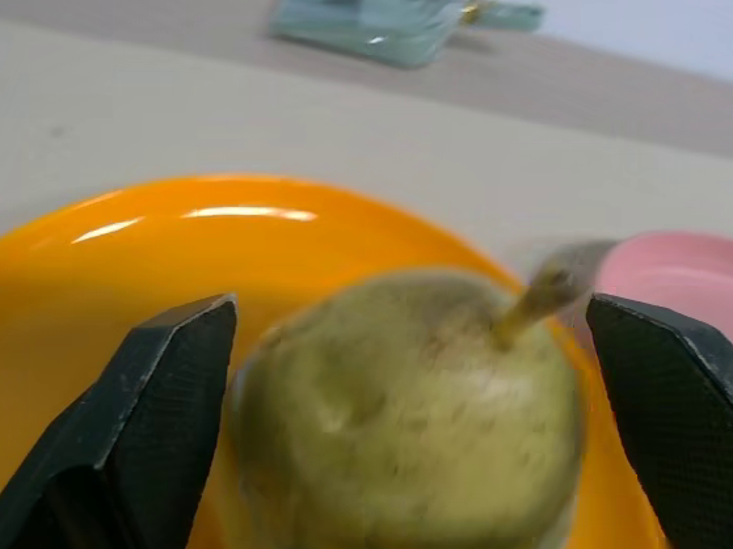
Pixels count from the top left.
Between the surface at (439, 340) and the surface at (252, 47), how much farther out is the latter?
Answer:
235 millimeters.
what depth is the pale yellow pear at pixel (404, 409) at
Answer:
73 millimeters.
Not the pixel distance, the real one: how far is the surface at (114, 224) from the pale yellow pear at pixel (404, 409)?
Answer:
130 millimeters.
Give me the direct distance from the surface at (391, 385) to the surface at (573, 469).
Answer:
33 millimeters.
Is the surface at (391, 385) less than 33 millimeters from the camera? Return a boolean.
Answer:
False
